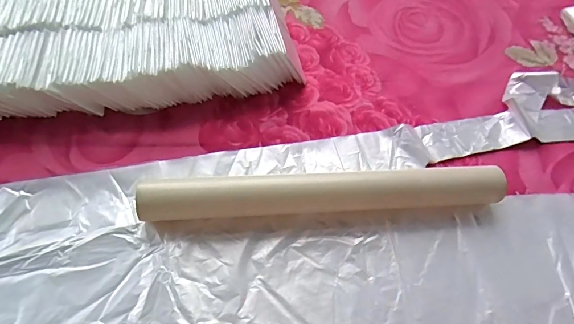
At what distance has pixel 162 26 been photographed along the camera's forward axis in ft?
1.367

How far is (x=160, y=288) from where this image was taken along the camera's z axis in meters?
0.315

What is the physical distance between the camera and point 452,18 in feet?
1.785

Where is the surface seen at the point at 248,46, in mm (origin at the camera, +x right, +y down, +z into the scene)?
(-45, -134, 416)

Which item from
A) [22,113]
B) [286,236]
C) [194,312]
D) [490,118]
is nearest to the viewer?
[194,312]

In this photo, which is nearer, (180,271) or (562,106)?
(180,271)

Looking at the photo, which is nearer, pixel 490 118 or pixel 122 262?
pixel 122 262

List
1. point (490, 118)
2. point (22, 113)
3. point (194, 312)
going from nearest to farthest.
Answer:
point (194, 312) < point (22, 113) < point (490, 118)

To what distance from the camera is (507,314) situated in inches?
12.76

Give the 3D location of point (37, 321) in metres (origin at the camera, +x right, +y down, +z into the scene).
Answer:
(-0.206, 0.131, 0.296)

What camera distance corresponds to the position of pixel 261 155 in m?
0.396

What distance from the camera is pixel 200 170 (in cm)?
37.8

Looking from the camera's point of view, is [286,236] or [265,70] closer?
[286,236]

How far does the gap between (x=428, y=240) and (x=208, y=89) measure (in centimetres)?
29.2

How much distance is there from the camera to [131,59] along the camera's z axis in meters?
0.392

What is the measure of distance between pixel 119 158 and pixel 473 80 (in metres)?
0.454

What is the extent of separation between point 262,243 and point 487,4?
52.2cm

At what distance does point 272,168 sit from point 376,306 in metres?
0.169

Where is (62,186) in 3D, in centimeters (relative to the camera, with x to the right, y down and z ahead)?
(-22.4, 2.4, 36.0)

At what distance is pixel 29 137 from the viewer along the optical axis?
38.7 cm

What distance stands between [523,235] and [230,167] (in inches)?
12.23

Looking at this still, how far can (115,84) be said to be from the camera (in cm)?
38.1

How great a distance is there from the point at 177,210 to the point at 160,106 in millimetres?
150
